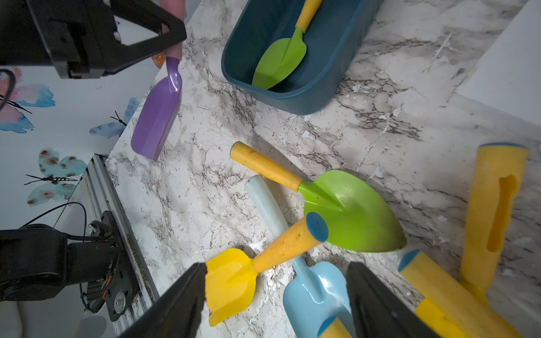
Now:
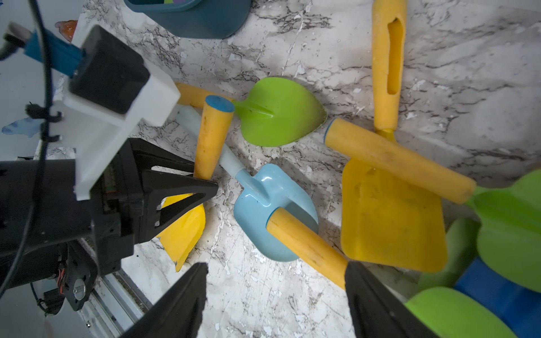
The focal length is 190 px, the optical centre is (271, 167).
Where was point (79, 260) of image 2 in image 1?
[125, 273]
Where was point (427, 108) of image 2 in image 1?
[531, 272]
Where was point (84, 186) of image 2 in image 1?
hidden
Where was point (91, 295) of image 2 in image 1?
[127, 309]
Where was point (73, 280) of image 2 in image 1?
[116, 290]
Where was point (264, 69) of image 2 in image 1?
[338, 157]
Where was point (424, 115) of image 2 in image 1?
[526, 279]
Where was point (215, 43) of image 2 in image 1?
[291, 115]
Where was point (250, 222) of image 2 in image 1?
[298, 315]
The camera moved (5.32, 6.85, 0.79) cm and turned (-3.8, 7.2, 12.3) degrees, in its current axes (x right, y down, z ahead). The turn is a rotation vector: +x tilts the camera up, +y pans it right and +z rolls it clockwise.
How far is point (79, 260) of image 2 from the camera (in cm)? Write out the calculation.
In image 1: (125, 273)
Lens distortion: small, but non-square pixels can throw off triangulation
Depth ≈ 30.7 cm
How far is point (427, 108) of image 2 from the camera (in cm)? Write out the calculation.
In image 1: (531, 272)
Lens distortion: small, but non-square pixels can throw off triangulation
Depth ≈ 15.9 cm
